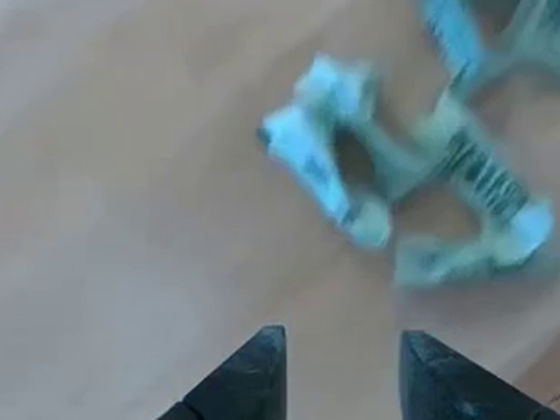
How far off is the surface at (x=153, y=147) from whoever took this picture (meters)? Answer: Maybe 0.22 meters.
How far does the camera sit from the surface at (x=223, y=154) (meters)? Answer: About 0.21 meters.
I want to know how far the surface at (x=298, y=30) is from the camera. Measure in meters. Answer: Its depth is about 0.21 meters.
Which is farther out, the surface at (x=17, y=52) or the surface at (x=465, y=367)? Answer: It would be the surface at (x=17, y=52).
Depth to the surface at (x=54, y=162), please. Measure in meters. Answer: It's roughly 0.22 meters from the lens.
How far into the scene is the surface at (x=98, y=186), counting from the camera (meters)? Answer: It's 0.22 meters away.
